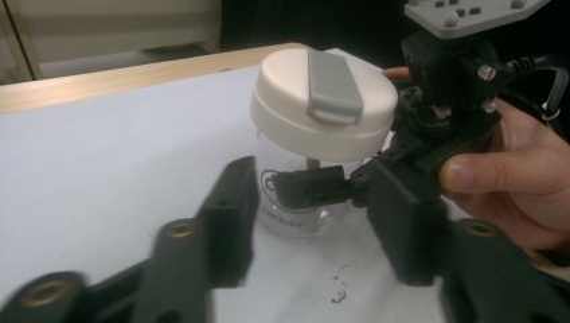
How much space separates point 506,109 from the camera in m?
0.17

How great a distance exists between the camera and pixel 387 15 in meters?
0.67

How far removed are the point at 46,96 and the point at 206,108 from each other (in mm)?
185

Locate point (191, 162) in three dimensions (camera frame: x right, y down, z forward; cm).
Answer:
(-8.4, 0.0, 26.1)

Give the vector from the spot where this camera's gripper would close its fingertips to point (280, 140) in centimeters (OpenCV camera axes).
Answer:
(-1.2, -1.8, 3.9)

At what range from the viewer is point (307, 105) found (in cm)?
13.9

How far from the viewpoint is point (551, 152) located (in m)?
0.15

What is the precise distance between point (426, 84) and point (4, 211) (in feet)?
0.89

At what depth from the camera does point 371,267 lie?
21.1cm

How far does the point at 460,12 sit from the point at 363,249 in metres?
0.16

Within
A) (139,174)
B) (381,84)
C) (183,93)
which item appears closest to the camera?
(381,84)

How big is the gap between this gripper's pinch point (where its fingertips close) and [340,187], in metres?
0.04

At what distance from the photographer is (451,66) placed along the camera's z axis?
140 millimetres

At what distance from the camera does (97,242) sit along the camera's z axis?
0.616ft

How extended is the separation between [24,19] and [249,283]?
4.816 feet

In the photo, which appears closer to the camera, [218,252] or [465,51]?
[218,252]

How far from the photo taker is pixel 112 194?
0.717 feet

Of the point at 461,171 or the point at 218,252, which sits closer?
the point at 218,252

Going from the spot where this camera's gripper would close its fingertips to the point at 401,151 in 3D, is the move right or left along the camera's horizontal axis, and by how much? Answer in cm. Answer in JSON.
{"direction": "right", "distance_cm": 5.1}

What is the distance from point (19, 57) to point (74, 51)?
0.671 ft

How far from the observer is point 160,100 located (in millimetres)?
330

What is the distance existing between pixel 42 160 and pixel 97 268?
0.12 metres

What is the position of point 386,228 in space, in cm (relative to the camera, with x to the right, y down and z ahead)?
(3.0, 2.0, 8.7)

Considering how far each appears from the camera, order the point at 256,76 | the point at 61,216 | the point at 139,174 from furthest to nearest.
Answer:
the point at 256,76
the point at 139,174
the point at 61,216

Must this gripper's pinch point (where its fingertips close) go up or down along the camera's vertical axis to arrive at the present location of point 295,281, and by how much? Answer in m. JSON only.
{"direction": "down", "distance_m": 0.072}

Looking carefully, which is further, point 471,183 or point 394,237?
point 471,183

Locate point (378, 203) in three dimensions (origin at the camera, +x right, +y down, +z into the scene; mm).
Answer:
(30, 13, 93)
